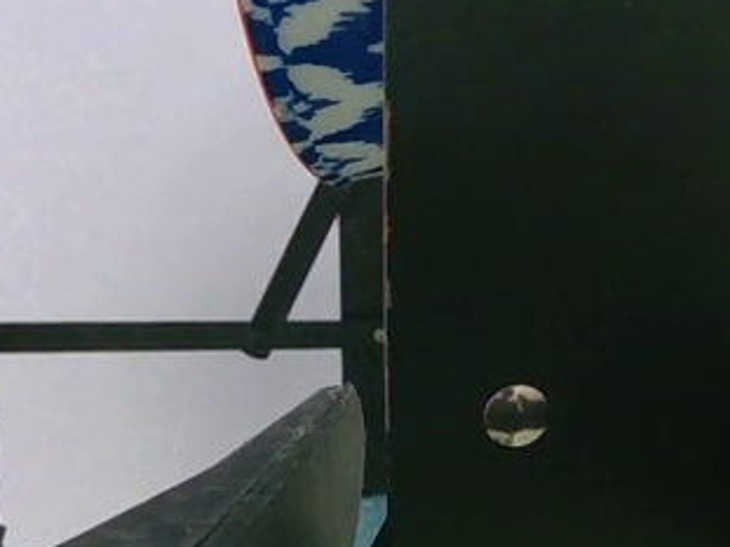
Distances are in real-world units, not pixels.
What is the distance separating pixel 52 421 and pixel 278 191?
0.559ft

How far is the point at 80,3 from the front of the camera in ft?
1.847

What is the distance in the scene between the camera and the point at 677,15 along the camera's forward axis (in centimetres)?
10.5

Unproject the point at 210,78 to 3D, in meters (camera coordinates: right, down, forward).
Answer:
(-0.078, -0.103, 0.571)

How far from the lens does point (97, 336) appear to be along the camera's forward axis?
413 millimetres

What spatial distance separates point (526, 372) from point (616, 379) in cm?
1.1

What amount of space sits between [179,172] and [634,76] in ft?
1.590

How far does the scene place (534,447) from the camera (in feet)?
0.398

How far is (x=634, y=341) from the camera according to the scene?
0.116 metres

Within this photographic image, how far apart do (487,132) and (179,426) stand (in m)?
0.501

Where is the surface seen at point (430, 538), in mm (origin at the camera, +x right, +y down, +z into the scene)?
(8, 33, 127)

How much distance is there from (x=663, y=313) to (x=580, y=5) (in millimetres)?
36

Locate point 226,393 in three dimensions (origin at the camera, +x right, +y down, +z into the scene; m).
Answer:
(-0.072, 0.066, 0.590)

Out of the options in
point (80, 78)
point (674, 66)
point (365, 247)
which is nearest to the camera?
point (674, 66)

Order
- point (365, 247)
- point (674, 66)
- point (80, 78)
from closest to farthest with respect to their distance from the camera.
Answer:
point (674, 66) < point (365, 247) < point (80, 78)

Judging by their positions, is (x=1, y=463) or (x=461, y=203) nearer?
(x=461, y=203)

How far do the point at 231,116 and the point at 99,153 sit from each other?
69mm

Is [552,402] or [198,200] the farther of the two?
[198,200]

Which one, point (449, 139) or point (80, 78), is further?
point (80, 78)

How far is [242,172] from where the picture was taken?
22.74 inches

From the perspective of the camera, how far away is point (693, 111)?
0.108 m

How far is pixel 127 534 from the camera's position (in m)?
0.098

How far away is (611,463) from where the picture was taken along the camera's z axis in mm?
121
